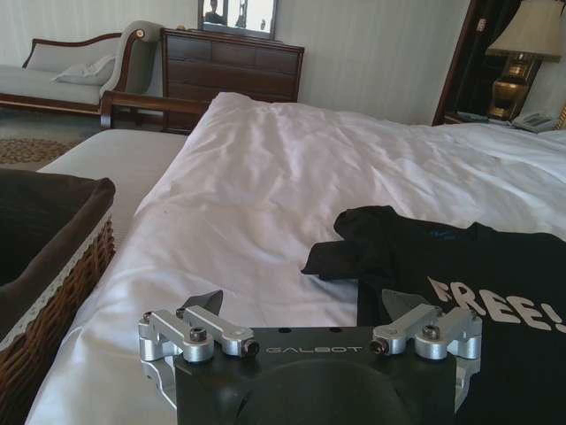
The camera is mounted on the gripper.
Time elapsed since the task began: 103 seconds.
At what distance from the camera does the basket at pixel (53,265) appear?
Approximately 0.34m.
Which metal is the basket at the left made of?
The basket is not made of metal; it appears to be woven wicker.
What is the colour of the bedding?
White
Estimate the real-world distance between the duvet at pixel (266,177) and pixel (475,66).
Approximately 3.49m.
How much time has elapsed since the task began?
The time elapsed since the task began is 103 seconds.
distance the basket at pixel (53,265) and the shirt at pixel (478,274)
Approximately 0.52m.
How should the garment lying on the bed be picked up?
Gently pinch and lift the fabric
